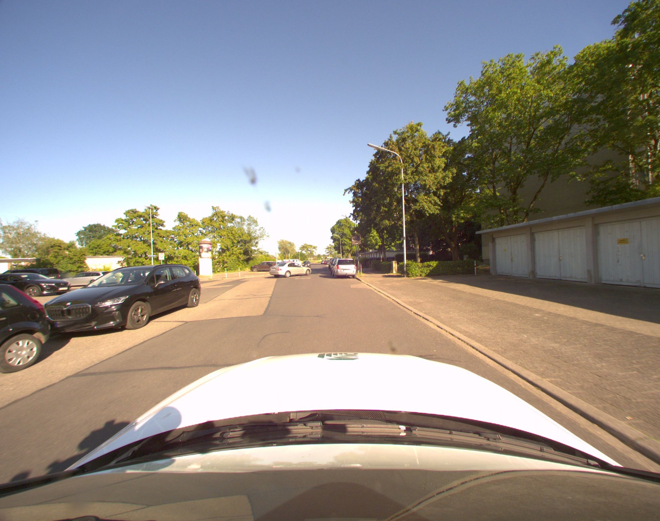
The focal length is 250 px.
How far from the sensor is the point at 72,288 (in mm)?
5821

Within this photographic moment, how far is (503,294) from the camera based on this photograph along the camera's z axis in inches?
311

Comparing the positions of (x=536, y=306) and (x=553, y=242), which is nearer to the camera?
(x=536, y=306)

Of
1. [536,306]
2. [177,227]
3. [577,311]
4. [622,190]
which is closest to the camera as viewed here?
[577,311]

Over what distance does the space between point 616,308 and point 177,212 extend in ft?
135

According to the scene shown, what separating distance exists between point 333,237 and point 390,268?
2246 inches

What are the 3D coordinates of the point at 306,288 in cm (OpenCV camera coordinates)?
(-135, 141, 1196)

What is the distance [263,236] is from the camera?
154ft

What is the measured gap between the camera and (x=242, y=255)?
129ft

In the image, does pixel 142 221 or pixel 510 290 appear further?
pixel 142 221

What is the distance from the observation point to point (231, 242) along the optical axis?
38367 millimetres

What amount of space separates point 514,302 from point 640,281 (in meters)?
5.67

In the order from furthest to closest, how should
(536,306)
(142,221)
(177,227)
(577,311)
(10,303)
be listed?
(177,227), (142,221), (536,306), (577,311), (10,303)

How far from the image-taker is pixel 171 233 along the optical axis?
34.2 metres

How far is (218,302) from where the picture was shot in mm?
8907

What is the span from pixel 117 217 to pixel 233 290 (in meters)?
29.2

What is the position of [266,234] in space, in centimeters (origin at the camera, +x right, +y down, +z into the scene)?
(-1269, -455, 4634)

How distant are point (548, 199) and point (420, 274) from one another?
1644cm

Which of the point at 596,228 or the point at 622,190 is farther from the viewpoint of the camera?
the point at 622,190

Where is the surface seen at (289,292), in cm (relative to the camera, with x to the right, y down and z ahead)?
(-197, 143, 1065)

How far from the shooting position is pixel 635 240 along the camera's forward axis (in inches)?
330

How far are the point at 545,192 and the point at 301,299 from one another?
25.6 m

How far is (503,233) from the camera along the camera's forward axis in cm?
1440
